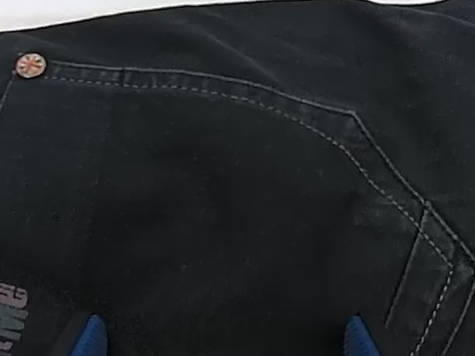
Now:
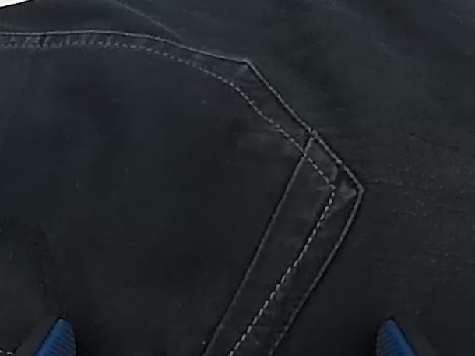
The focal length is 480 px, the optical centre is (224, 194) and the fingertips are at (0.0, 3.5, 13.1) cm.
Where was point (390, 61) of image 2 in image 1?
out of view
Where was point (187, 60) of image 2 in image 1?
[293, 115]
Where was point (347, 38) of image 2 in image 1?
[454, 90]
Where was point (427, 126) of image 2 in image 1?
out of view
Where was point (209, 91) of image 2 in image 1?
[321, 157]
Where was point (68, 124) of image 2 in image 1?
[165, 195]
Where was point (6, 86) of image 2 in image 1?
[84, 139]
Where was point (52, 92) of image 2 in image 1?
[140, 149]
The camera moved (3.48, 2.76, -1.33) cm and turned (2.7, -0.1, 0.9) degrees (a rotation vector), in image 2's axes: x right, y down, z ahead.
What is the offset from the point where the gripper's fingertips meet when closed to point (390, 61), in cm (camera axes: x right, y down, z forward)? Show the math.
In image 1: out of view, so can't triangulate
Depth ≈ 16.4 cm
Right of the camera ≈ 6.1 cm
Down from the camera ≈ -4.9 cm
From the fingertips = (right, down, depth) - fingertips = (6.1, -4.9, 16.4) - (0.0, 3.5, 13.1) = (6.1, -8.4, 3.3) cm
Between the fingers? no
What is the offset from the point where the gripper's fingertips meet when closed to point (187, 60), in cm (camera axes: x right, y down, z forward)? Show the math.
In image 1: (293, 115)
Lens distortion: small
With the camera's turn undone = (293, 115) rotated by (-2.7, 0.1, -0.9) degrees = (292, 137)
Disparity in x = 292 - 187 = 105 px
Pixels from centre = 292 - 224 = 68 px
Depth = (focal length × move right - pixels from centre × move ahead) / disparity = (480 × 3.48 - 68 × (-1.33)) / 105 = (1670.4 - (-90.44)) / 105 = 1760.84 / 105 = 16.8 cm
Right of the camera = (x - centre x) × depth / focal length = (187 - 224) × 16.8 / 480 = -1.3 cm
Down from the camera = (y - centre y) × depth / focal length = (60 - 194) × 16.8 / 480 = -4.7 cm
From the fingertips = (right, down, depth) - fingertips = (-1.3, -4.7, 16.8) - (0.0, 3.5, 13.1) = (-1.3, -8.2, 3.7) cm
Between the fingers? no
